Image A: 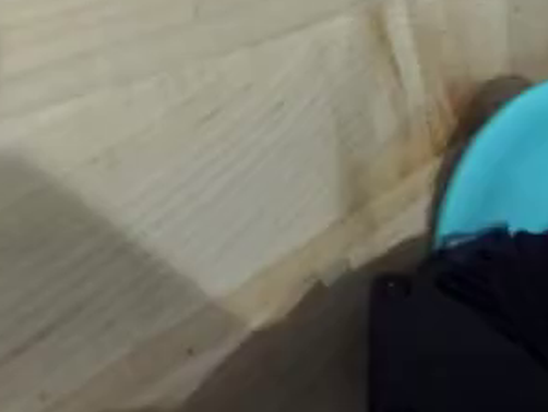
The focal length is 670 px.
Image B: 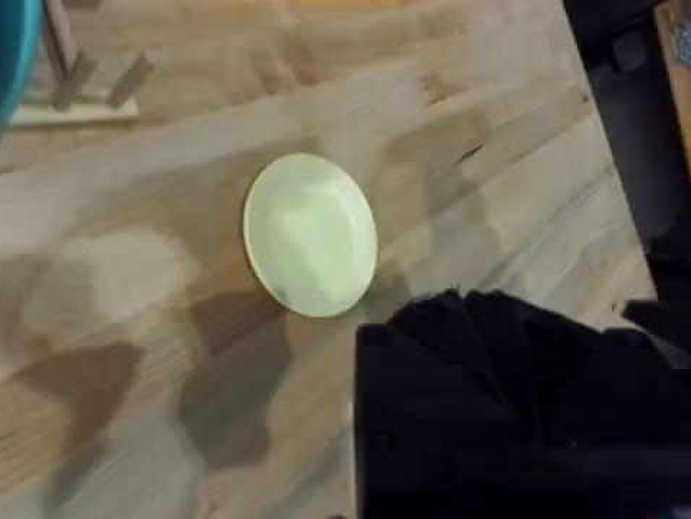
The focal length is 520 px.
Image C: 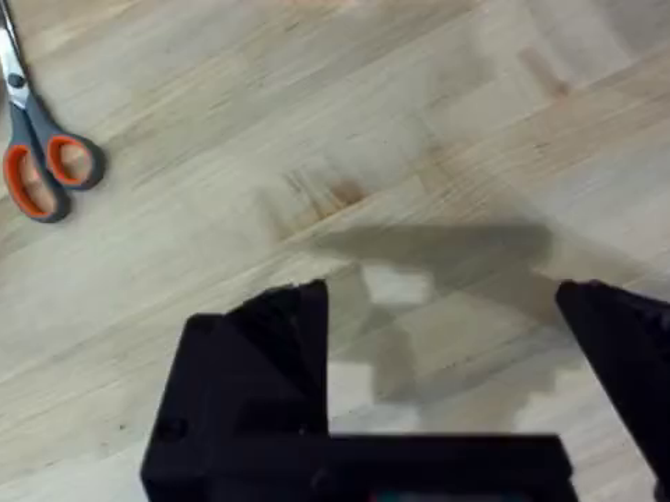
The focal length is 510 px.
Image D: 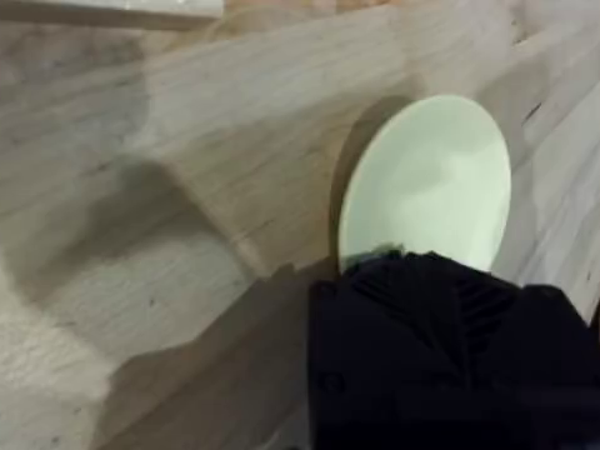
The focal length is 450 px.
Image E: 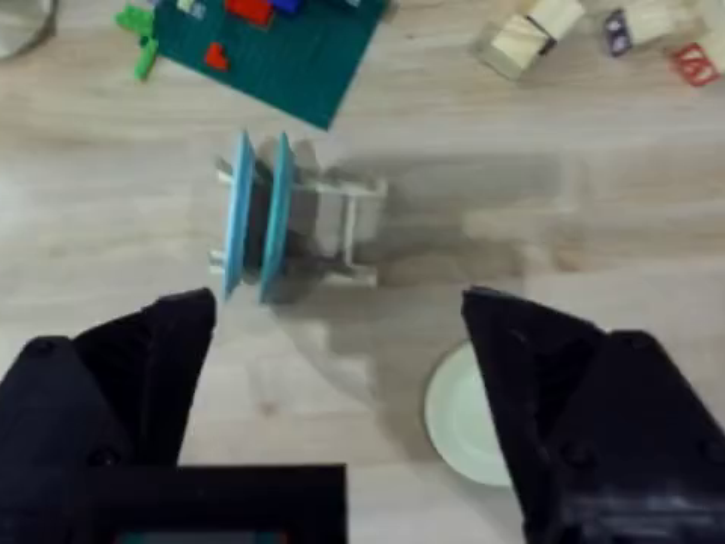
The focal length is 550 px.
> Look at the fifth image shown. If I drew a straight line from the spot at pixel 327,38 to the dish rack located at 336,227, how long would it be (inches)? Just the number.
5.7
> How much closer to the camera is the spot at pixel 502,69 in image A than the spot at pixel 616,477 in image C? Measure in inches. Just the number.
5.4
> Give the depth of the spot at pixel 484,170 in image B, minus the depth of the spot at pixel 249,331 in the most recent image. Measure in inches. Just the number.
4.1
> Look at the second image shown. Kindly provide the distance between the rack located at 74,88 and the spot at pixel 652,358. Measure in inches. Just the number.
10.2
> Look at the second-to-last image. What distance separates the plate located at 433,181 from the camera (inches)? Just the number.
8.0
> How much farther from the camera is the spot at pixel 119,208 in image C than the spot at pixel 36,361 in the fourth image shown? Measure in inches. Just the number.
11.7
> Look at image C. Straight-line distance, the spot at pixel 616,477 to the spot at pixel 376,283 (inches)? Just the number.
8.4
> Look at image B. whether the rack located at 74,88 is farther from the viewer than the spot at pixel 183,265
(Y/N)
N
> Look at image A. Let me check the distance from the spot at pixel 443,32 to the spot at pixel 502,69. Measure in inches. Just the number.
1.5
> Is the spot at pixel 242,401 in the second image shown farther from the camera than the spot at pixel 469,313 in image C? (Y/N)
N
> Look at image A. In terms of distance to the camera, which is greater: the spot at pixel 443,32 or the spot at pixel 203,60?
spot at pixel 443,32
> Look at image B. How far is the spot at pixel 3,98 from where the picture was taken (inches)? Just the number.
7.6
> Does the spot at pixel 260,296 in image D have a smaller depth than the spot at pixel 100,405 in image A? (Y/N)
N
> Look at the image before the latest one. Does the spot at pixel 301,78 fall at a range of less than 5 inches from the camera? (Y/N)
N
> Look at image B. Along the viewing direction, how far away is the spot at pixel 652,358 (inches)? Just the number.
6.1
